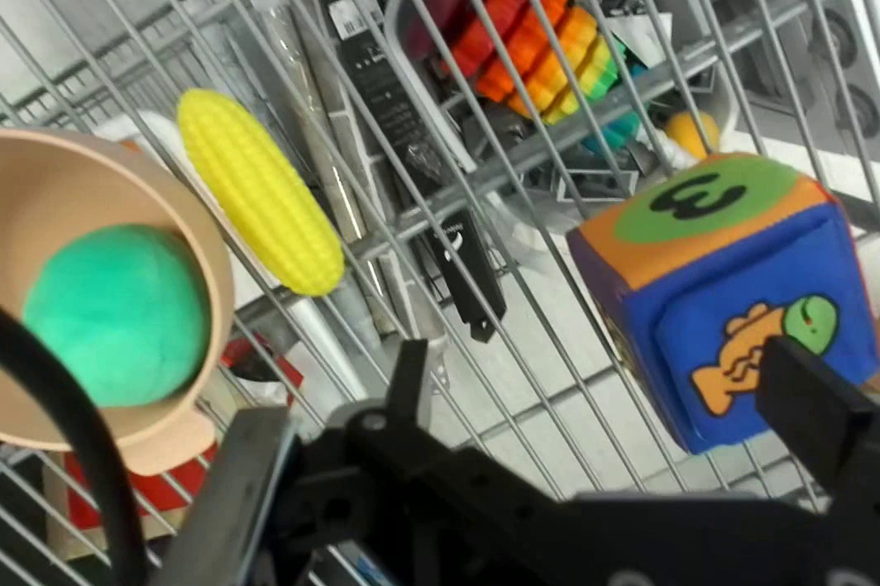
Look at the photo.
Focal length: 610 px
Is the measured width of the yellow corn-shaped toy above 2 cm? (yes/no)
Yes
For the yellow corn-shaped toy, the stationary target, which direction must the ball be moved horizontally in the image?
right
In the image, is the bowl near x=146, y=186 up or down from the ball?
up
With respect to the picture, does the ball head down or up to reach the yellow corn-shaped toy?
up
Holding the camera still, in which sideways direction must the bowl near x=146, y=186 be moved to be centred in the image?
right
